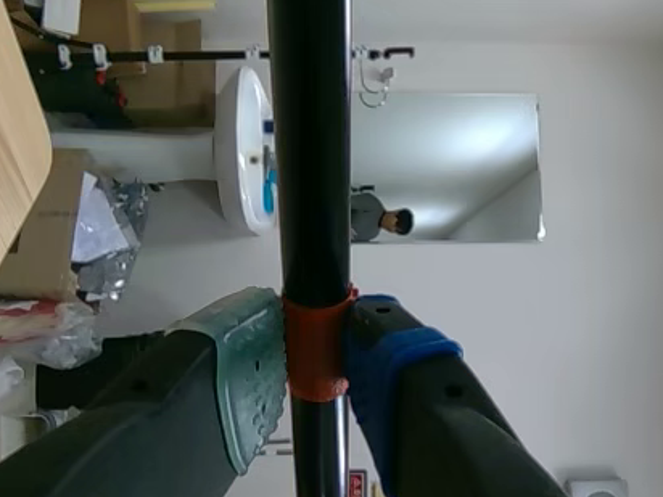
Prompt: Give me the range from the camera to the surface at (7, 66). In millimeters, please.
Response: The surface at (7, 66) is at a depth of 575 mm.

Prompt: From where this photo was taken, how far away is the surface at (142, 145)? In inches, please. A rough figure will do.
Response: The depth of the surface at (142, 145) is 90 in.

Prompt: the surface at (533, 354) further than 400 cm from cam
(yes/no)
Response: no

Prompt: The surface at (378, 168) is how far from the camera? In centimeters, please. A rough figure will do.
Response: The surface at (378, 168) lies at roughly 262 cm from the camera.

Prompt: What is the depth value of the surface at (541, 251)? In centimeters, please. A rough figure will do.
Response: The surface at (541, 251) appears at a camera distance of 252 cm.

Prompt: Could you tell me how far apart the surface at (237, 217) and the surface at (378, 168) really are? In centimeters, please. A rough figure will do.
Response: A string stretched from the surface at (237, 217) to the surface at (378, 168) would measure 64 cm.

